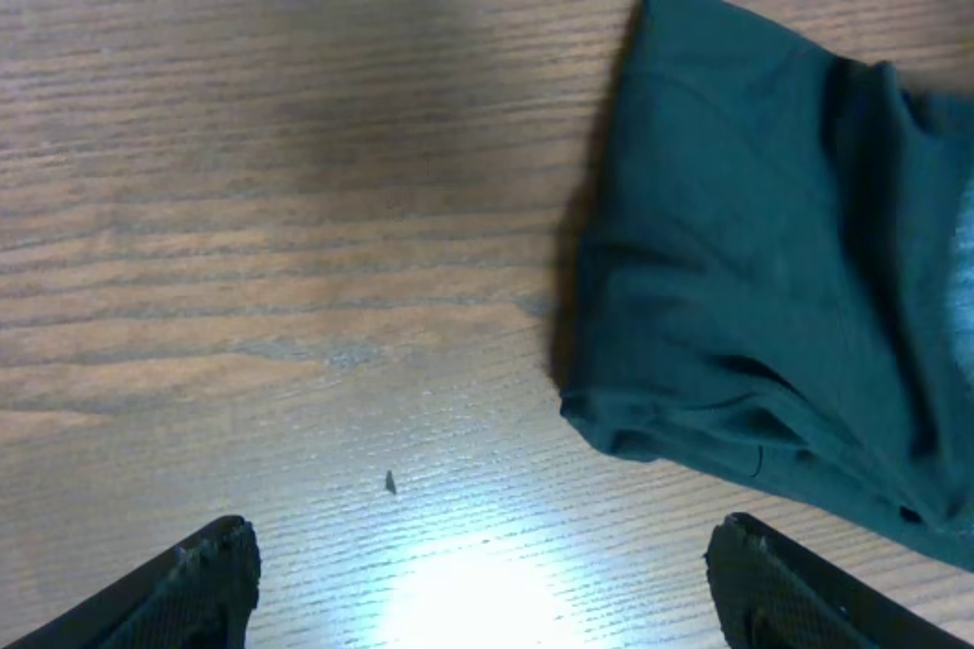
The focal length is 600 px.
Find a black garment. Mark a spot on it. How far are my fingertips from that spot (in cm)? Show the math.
Where the fingertips would meet: pixel (481, 546), depth ~ 9.5 cm
Black garment: pixel (764, 370), depth ~ 24.4 cm
Ahead = object depth - fingertip depth = 24.4 - 9.5 = 14.9 cm
Right of the fingertips ~ 11.4 cm
Down from the fingertips ~ -1.9 cm
Distance = sqrt(ahead**2 + right**2 + down**2) = sqrt(14.9**2 + 11.4**2 + (-1.9)**2) = 18.9 cm
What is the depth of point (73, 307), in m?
0.226
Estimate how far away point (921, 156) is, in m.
0.245
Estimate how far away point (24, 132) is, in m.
0.226
